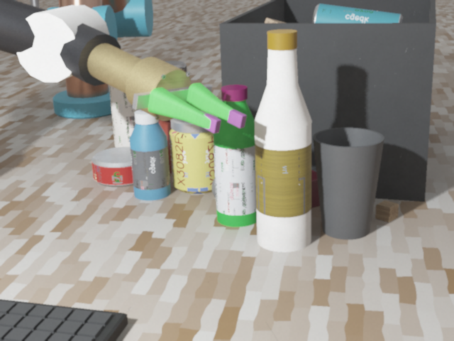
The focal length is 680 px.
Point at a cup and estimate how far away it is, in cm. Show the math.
Pixel: (347, 179)
Endpoints: (348, 128), (348, 239)
Size in the image = 239 - 128 = 111 px
True size ≈ 12.8 cm
Distance from the camera = focal length · true size / size in the image = 680 · 12.8 / 111 = 78.4 cm
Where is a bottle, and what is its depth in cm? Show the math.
Pixel: (235, 163)
Endpoints: (232, 84), (236, 226)
Size in the image = √((236 - 232)² + (226 - 84)²) = 142 px
True size ≈ 16.6 cm
Distance from the camera = focal length · true size / size in the image = 680 · 16.6 / 142 = 79.5 cm
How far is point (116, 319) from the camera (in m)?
0.588
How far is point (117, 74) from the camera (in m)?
0.713
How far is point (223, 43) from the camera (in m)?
0.855
